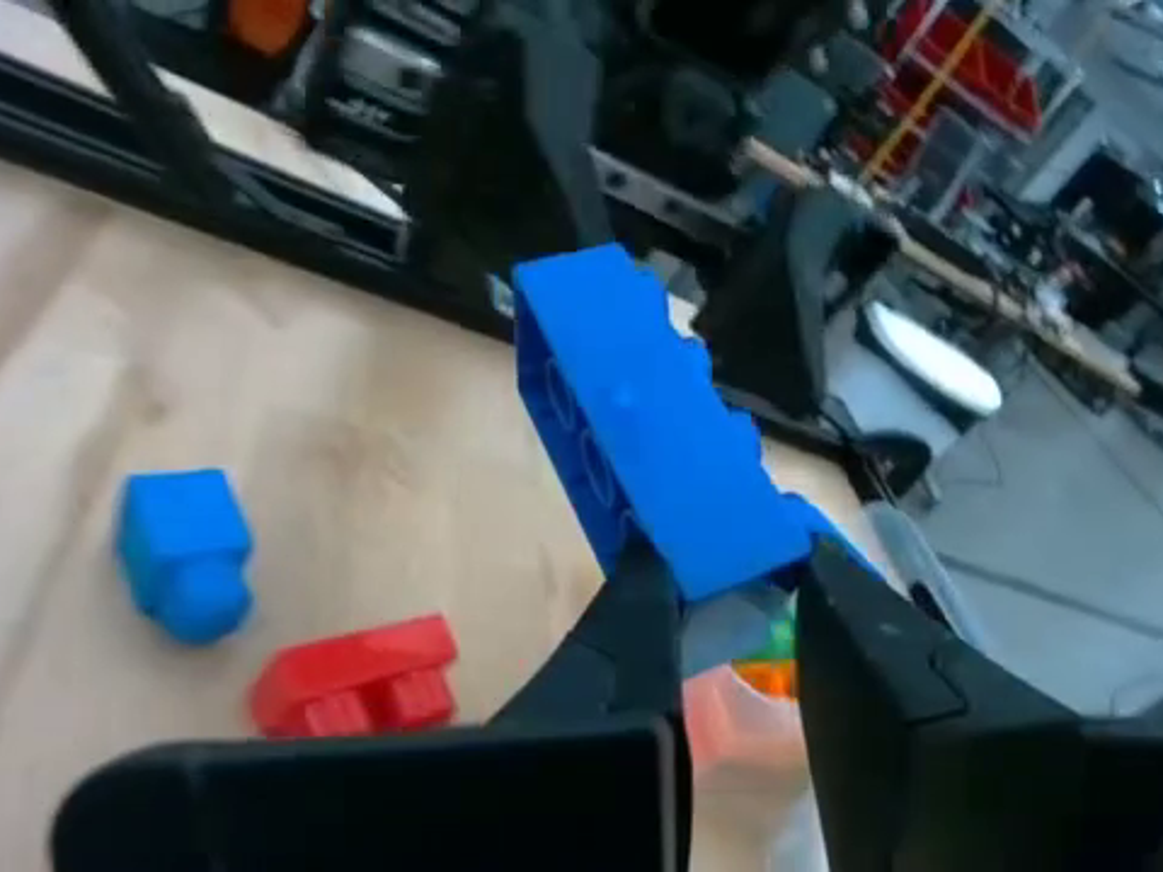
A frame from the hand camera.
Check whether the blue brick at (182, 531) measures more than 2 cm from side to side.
Yes
